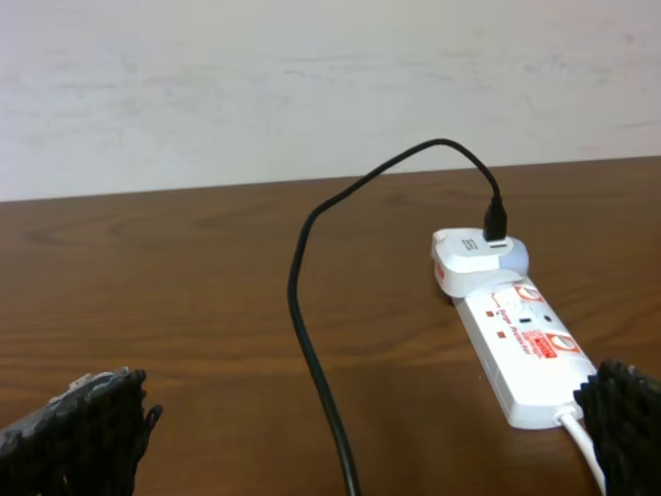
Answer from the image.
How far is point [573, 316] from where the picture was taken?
approximately 13.7 in

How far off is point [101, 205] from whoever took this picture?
approximately 23.4 in

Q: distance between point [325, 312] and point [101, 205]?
approximately 15.0 in

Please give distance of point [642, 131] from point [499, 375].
approximately 20.7 in

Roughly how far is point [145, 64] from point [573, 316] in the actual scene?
approximately 21.0 in

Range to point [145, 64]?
approximately 21.3 in

